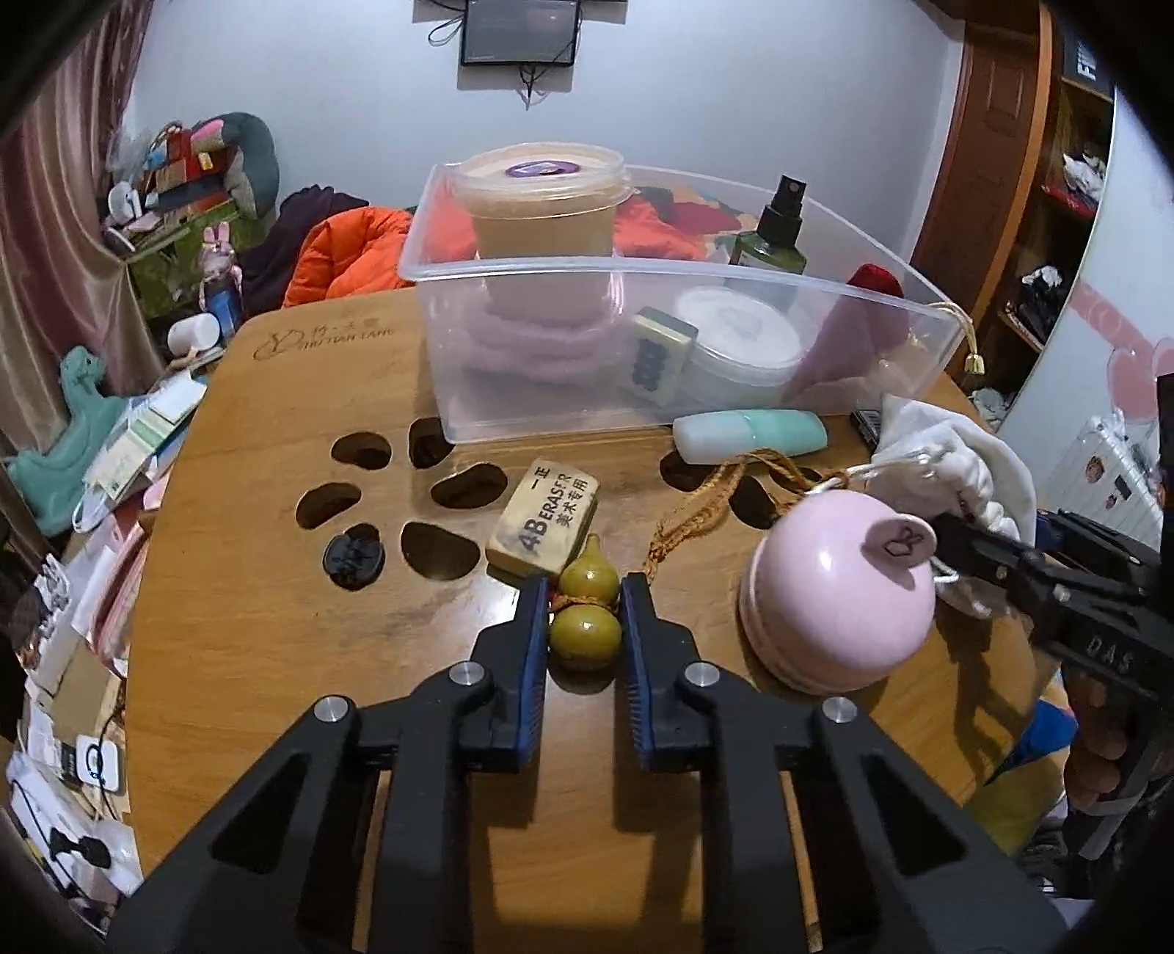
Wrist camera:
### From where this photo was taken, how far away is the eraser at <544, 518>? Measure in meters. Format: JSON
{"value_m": 0.135}

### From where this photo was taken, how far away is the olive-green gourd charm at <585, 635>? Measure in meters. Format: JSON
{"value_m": 0.108}

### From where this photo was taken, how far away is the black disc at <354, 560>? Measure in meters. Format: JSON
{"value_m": 0.128}

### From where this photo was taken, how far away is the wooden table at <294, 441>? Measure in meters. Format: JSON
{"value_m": 0.157}

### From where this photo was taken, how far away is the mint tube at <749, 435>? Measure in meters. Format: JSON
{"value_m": 0.167}

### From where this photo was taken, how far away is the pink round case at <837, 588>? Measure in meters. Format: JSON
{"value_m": 0.100}

